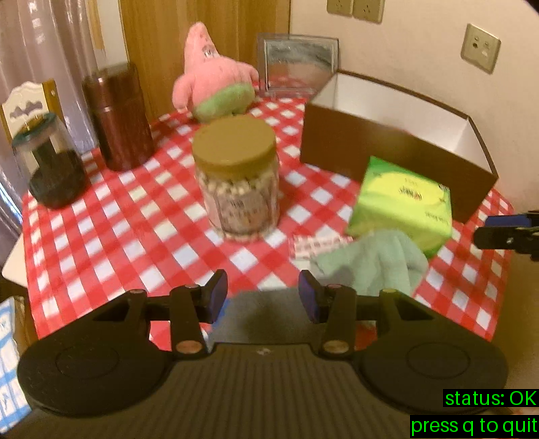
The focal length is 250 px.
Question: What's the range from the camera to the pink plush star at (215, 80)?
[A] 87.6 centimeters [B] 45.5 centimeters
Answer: B

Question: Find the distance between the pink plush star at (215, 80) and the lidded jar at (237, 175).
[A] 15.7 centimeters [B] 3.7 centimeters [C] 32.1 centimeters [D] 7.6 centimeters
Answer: C

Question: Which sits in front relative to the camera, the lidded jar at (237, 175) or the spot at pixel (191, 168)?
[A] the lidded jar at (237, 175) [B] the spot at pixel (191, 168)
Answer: A

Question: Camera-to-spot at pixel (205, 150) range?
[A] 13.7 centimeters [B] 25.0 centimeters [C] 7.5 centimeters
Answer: B

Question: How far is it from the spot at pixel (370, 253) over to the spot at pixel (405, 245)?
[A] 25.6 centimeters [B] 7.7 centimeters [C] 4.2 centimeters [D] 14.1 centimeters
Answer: C

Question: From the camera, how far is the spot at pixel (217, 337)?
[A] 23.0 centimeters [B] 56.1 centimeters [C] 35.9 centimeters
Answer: A

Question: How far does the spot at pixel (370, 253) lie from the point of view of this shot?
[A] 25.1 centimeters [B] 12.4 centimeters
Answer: A

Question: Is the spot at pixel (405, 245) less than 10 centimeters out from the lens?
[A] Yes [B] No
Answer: B

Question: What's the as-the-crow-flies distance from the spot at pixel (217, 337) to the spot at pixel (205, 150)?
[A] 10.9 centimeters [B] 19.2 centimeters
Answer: B

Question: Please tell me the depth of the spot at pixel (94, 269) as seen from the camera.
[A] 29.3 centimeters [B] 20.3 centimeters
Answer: A

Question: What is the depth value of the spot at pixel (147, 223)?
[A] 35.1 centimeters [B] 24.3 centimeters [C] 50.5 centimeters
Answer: A

